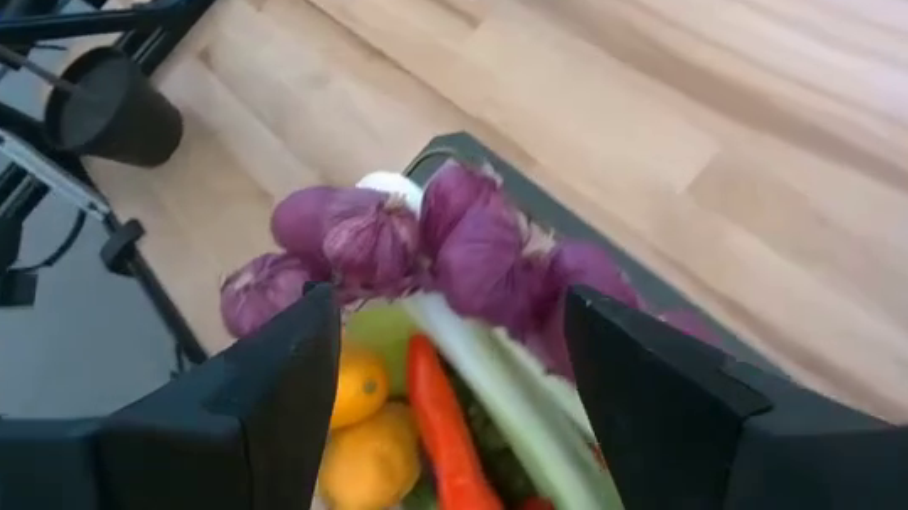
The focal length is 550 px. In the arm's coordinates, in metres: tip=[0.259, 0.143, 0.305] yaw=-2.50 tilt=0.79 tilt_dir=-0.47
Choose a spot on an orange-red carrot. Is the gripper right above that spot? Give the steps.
Orange-red carrot: pixel (448, 462)
Going straight down, the gripper lands at: (608, 372)
Gap right in the image ≈ -0.069 m
Gap up in the image ≈ -0.049 m
Image right, in the arm's axes = (cos(yaw), sin(yaw)) = (cos(-2.50), sin(-2.50)) = (-0.801, -0.598)
Image up, in the arm's axes = (-sin(yaw), cos(yaw)) = (0.598, -0.801)
Move = gap right × image right + gap up × image up = -0.069 × (-0.801, -0.598) + (-0.049) × (0.598, -0.801) = (0.026, 0.081) m
Target = tip + move = (0.259, 0.143) + (0.026, 0.081) = (0.285, 0.224) m
Distance to move = √(0.026² + 0.081²) = 0.085 m
Lined up (within 0.02 m)? 0.085 ≥ 0.02, so no
